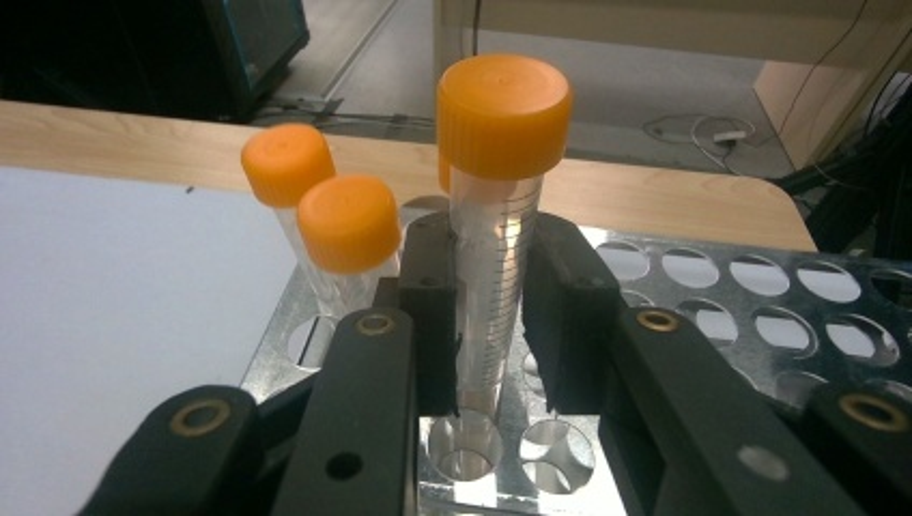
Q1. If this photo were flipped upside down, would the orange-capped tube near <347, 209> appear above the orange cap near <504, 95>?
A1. yes

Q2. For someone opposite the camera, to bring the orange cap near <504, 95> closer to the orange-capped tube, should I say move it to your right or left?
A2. right

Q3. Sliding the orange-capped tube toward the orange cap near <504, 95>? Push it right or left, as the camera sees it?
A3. right

